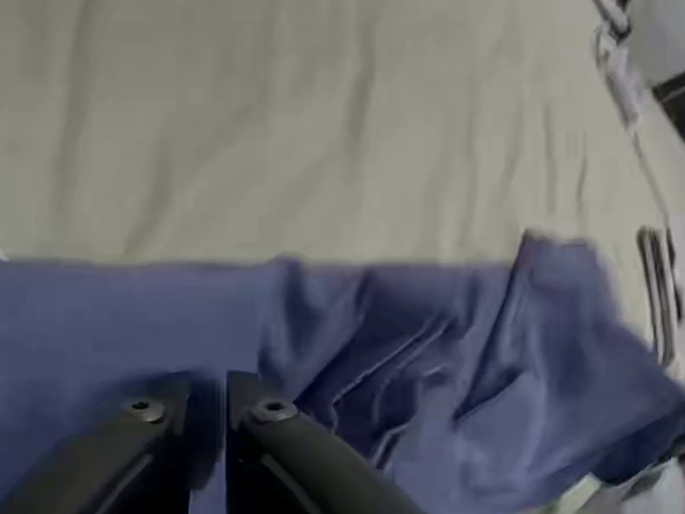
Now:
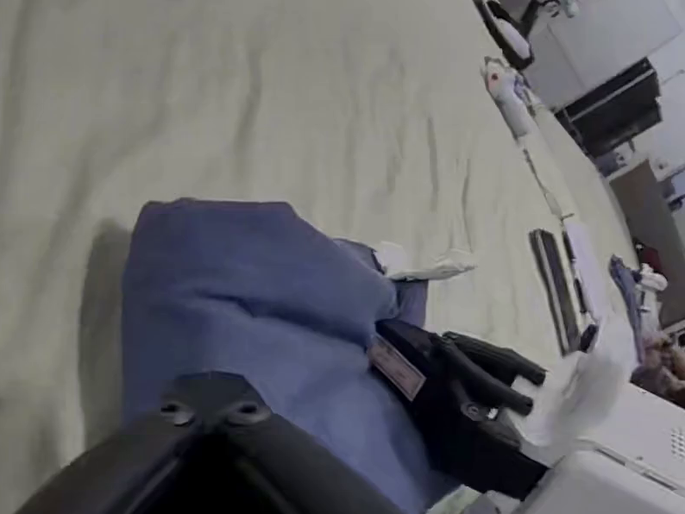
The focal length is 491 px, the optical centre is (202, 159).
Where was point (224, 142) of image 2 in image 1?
[334, 128]
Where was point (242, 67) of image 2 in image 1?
[350, 42]
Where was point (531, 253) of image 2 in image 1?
[637, 253]
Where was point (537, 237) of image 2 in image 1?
[643, 236]
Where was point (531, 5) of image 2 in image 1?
out of view
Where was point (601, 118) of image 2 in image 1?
out of view
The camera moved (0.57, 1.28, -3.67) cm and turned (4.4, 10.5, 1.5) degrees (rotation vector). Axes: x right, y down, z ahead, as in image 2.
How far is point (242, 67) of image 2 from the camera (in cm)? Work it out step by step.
In image 1: (350, 42)
Lens distortion: too large to triangulate
Depth by eye ≈ 30.9 cm
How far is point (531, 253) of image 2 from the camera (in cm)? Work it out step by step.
In image 1: (637, 253)
Lens distortion: too large to triangulate
Depth by eye ≈ 49.5 cm
